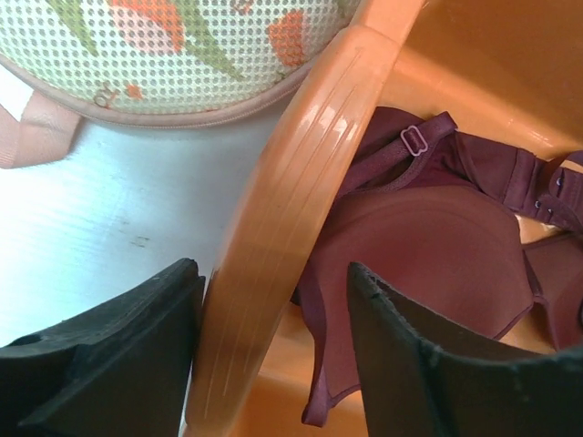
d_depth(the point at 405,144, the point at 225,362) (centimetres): 8.9
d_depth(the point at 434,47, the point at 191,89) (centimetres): 4.4
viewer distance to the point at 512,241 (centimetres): 23.1
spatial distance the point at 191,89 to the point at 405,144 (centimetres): 11.2
